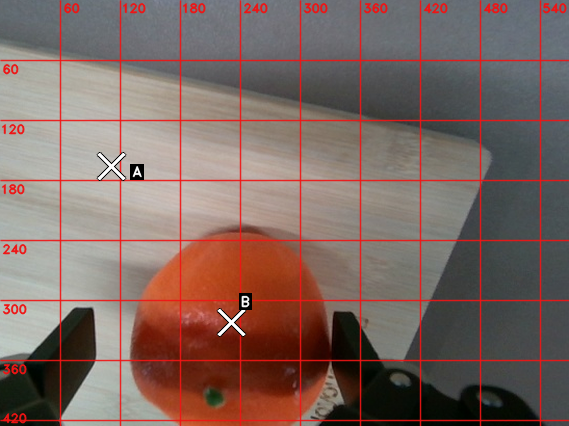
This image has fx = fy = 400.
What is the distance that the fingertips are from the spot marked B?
Roughly 1.5 in.
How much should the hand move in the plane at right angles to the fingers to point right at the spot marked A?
1.7 in to the left and 2.7 in up.
